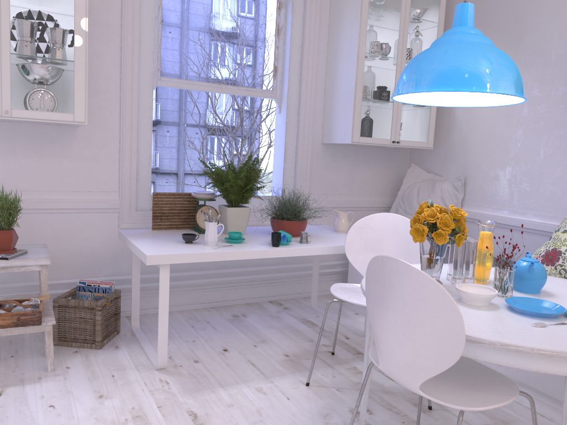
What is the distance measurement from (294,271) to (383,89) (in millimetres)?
1569

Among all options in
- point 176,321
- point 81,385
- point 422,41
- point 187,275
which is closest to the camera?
point 81,385

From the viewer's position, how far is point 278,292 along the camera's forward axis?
388cm

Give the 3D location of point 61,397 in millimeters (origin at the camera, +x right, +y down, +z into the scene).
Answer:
(-996, 827, 2200)

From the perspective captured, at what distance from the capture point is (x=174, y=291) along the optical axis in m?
3.49

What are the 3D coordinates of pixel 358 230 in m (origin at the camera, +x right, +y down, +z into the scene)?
(0.41, 0.10, 2.71)

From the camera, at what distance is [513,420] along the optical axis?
2.21 metres

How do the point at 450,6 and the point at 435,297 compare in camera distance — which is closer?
the point at 435,297

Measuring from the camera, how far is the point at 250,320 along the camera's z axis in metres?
3.34

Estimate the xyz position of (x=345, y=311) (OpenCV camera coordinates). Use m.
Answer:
(0.46, 0.73, 3.65)

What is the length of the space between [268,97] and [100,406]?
8.17ft

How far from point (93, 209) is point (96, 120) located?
0.57 m

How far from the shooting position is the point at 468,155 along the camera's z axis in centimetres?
382

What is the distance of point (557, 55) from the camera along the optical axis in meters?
3.18

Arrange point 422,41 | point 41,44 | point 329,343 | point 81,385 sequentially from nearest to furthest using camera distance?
point 81,385, point 41,44, point 329,343, point 422,41

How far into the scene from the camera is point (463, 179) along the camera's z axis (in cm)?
384

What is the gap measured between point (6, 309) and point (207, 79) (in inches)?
79.7

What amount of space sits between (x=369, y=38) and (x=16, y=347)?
3003mm

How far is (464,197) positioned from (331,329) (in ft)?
5.08

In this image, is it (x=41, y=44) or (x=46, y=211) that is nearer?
(x=41, y=44)

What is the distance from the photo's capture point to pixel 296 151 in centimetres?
385

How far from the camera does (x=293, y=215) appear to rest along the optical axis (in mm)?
3077
